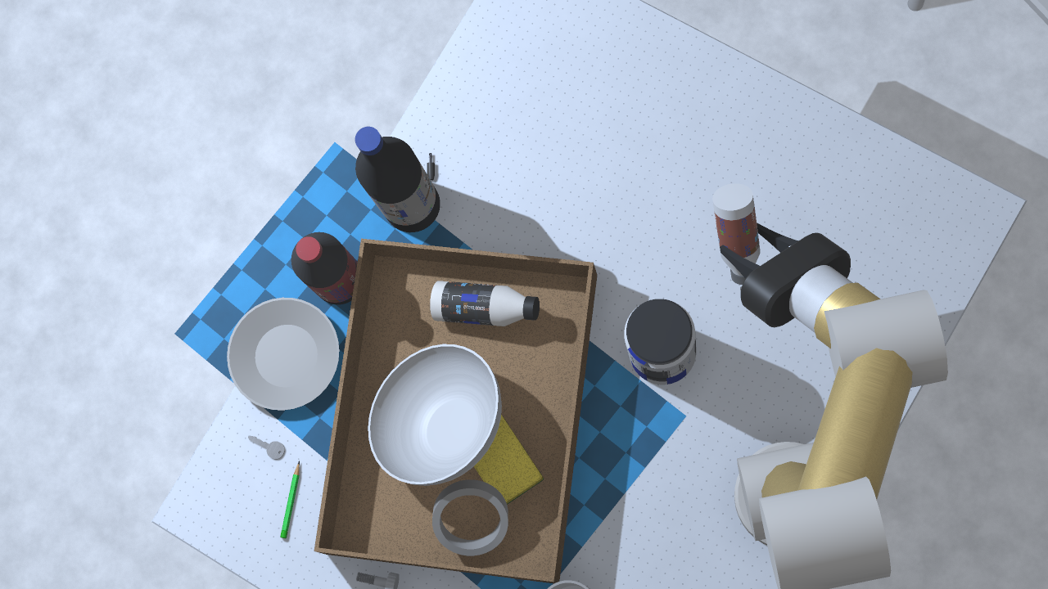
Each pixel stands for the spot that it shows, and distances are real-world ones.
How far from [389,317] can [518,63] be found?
1.261ft

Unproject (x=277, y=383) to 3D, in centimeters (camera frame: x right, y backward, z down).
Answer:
(-32.1, -225.2, 11.6)

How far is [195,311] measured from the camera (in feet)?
7.51

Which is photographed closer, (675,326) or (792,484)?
(792,484)

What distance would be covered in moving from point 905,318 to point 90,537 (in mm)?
1773

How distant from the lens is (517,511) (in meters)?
2.19

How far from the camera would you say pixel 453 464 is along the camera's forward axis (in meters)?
2.17

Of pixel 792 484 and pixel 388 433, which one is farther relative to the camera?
pixel 388 433

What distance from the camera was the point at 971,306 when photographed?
9.816 feet

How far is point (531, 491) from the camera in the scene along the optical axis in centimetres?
218.9

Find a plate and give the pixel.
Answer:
(282, 353)

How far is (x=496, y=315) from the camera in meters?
2.18

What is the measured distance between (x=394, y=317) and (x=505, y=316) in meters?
0.16

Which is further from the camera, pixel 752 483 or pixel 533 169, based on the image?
pixel 533 169

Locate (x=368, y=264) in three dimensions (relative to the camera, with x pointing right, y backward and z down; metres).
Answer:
(-0.203, -2.238, -0.039)

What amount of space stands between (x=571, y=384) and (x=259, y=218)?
1.13 m

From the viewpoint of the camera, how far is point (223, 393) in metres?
3.10

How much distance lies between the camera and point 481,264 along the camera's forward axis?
2.24 metres
